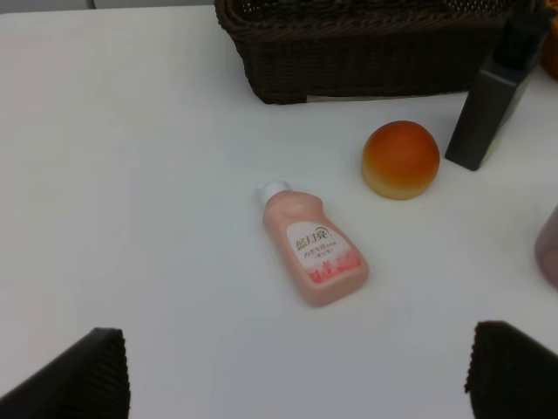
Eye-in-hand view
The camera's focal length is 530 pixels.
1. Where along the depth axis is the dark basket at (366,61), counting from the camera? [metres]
0.510 m.
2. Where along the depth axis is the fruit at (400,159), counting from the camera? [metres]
0.448 m.
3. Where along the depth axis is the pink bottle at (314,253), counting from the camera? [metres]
0.408 m.
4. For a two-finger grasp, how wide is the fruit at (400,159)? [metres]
0.066 m.
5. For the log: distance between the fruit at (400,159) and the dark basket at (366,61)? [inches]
4.7 in.
